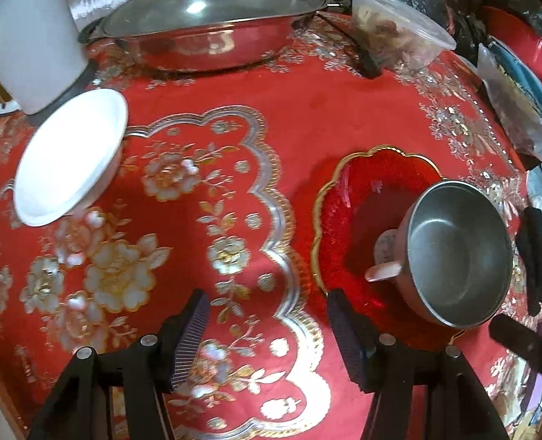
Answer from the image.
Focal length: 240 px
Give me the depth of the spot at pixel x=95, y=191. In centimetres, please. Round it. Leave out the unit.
15

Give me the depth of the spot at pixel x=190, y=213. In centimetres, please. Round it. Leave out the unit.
17

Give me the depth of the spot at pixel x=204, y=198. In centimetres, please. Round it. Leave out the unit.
17

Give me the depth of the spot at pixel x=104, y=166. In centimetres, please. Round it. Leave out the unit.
13

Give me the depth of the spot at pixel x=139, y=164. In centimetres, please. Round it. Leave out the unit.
18

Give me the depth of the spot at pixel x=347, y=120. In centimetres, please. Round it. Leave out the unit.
21

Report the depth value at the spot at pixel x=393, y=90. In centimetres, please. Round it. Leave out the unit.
24

